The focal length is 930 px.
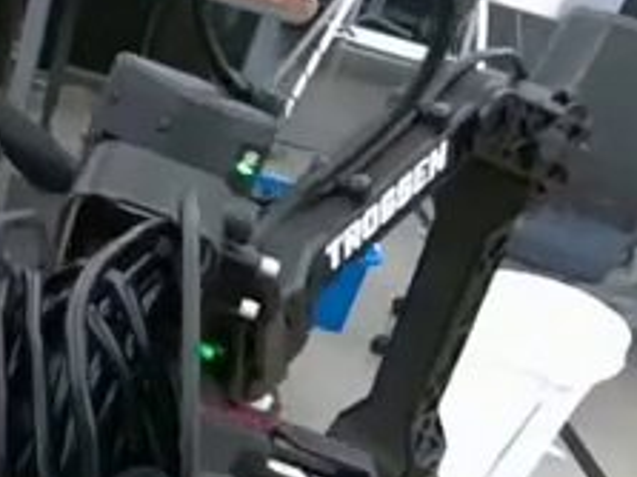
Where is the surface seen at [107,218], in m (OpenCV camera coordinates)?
(-0.070, -0.007, 0.302)

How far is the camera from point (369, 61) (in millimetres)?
5203

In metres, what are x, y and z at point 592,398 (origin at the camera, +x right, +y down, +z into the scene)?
(0.904, 0.554, 3.396)

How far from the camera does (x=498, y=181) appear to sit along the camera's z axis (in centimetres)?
58.0

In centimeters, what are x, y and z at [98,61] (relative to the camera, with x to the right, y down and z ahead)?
(-82.6, -66.9, 347.8)

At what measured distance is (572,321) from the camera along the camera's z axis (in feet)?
6.706

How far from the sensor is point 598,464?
9.718ft

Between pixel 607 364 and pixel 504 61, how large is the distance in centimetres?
152.3

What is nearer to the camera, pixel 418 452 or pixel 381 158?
pixel 381 158

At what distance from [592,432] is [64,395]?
3.222m

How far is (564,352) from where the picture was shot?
190.9cm

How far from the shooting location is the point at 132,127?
0.333 m

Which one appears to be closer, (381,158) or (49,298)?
(49,298)

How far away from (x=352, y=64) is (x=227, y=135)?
4.978 meters

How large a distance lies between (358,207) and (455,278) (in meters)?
0.187

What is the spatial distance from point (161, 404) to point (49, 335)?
1.8 cm

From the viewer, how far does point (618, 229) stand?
10.391ft

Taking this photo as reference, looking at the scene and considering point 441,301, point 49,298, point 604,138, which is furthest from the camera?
point 604,138

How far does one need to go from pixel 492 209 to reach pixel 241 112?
0.987ft

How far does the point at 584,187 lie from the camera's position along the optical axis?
3179 mm

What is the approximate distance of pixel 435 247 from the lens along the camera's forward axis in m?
0.614

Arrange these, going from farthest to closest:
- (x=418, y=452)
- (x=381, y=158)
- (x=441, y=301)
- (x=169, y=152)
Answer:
(x=418, y=452) → (x=441, y=301) → (x=381, y=158) → (x=169, y=152)

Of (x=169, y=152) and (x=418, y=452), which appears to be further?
(x=418, y=452)
